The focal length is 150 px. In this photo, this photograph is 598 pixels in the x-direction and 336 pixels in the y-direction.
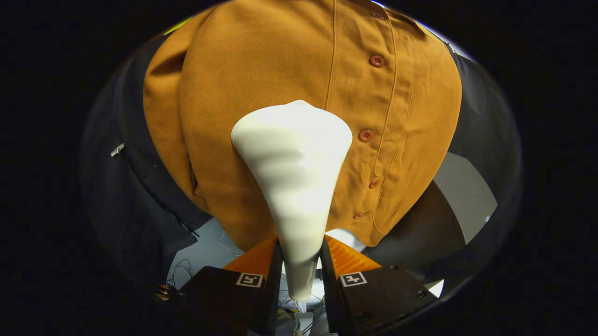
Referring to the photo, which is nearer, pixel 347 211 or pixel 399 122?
pixel 399 122

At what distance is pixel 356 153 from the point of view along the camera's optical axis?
0.154m

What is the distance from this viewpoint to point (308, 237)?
11.1 centimetres

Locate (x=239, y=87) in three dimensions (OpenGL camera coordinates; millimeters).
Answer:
(-48, 76, -91)

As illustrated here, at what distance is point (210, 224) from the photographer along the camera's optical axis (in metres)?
0.988

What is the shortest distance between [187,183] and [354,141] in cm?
20.1

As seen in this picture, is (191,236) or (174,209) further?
(191,236)

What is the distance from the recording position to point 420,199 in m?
0.219

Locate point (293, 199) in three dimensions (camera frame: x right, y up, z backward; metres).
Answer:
(-0.006, -0.021, -0.115)

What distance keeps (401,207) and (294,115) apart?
0.779ft

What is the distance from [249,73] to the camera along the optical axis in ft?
0.280

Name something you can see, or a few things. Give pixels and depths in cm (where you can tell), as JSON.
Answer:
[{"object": "mustard-brown button-up shirt", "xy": [261, 84], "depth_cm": 9.4}, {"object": "cream-white garment steamer", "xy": [295, 178], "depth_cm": 11.6}, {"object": "grey panel", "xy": [462, 195]}, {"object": "pale floor", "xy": [210, 247], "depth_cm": 90.6}]

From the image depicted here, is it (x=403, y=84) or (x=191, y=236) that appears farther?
(x=191, y=236)

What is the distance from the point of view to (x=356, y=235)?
26.7 cm

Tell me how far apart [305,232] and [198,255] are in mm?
1306

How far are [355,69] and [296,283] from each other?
0.226 metres

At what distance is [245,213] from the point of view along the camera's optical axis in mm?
172

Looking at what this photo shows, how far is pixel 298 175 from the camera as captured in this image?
0.381 feet
